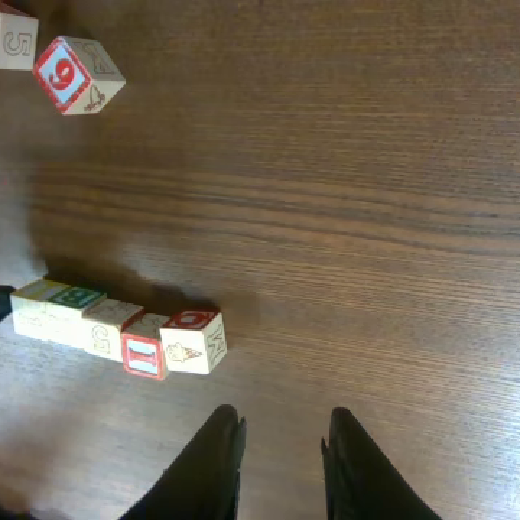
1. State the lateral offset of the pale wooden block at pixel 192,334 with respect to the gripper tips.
It's 0.054 m to the left.
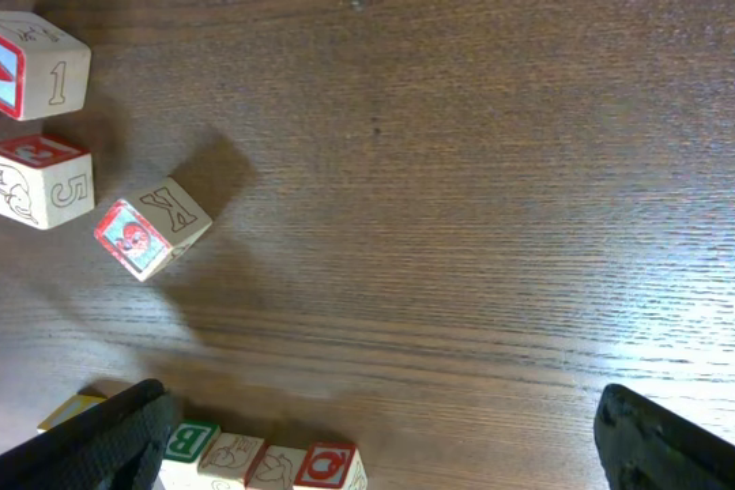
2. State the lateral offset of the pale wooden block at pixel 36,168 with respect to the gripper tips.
It's 0.147 m to the left.
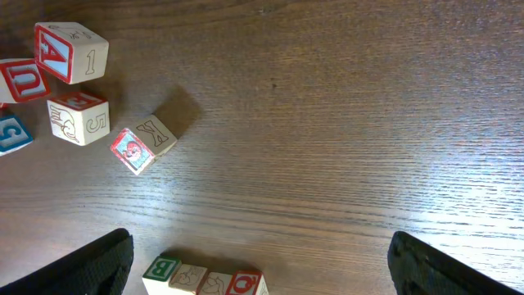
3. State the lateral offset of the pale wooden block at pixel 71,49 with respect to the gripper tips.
It's 0.123 m to the left.
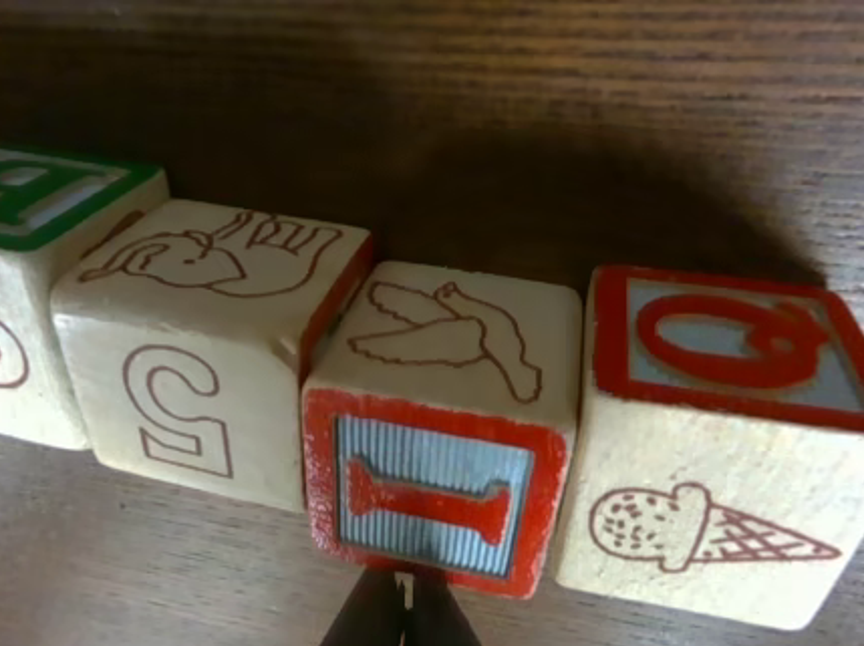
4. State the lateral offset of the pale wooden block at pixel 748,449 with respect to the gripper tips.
It's 0.034 m to the right.
